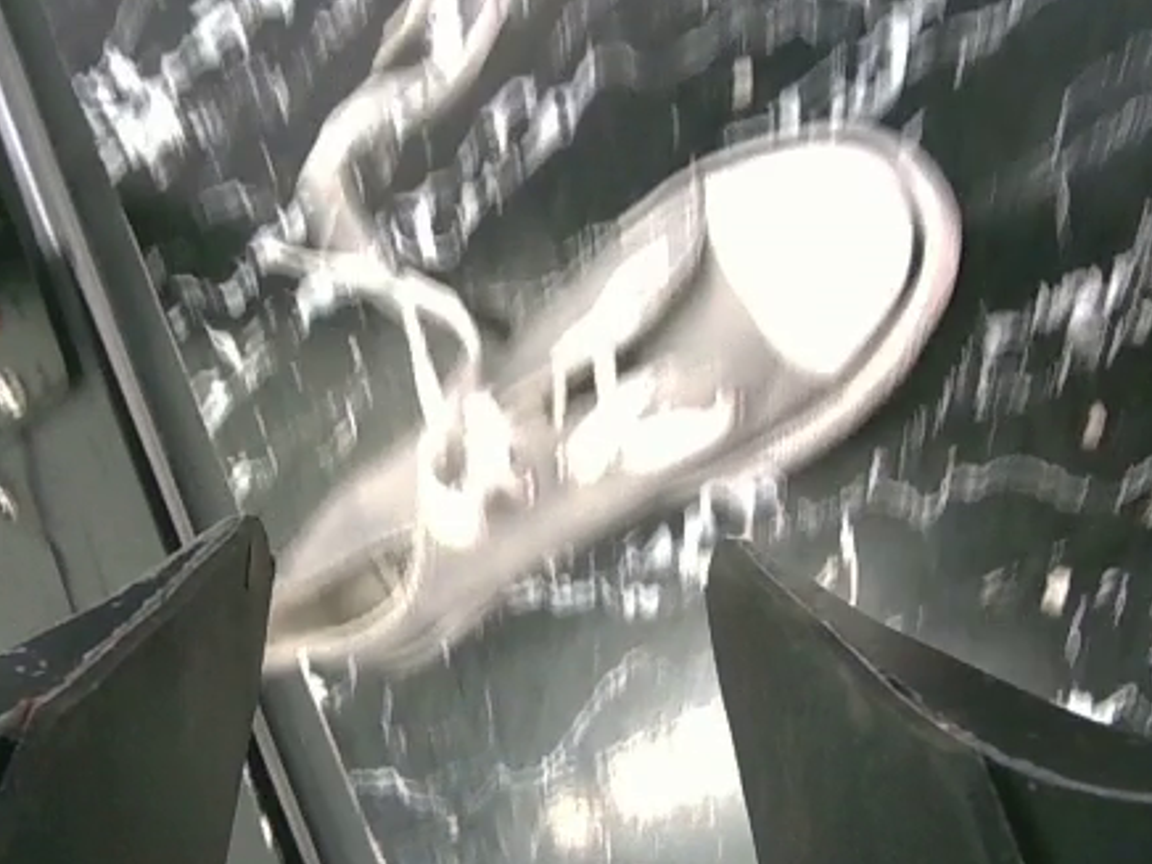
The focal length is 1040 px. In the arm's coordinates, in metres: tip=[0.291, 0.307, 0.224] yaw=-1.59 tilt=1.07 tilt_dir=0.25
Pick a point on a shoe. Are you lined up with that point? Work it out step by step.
Shoe: at (762, 297)
Going straight down, the gripper lands at: (767, 564)
Error right in the picture ≈ 0.012 m
Error up in the picture ≈ 0.075 m
Picture right, in the arm's axes = (cos(yaw), sin(yaw)) = (cos(-1.59), sin(-1.59)) = (-0.019, -1.000)
Picture up, in the arm's axes = (-sin(yaw), cos(yaw)) = (1.000, -0.019)
Move = error right · picture right + error up · picture up = 0.012 · (-0.019, -1.000) + 0.075 · (1.000, -0.019) = (0.075, -0.013) m
Goal = tip + move = (0.291, 0.307) + (0.075, -0.013) = (0.366, 0.294) m
Distance to move = √(0.075² + (-0.013)²) = 0.076 m
Lined up (within 0.02 m)? 0.076 ≥ 0.02, so no
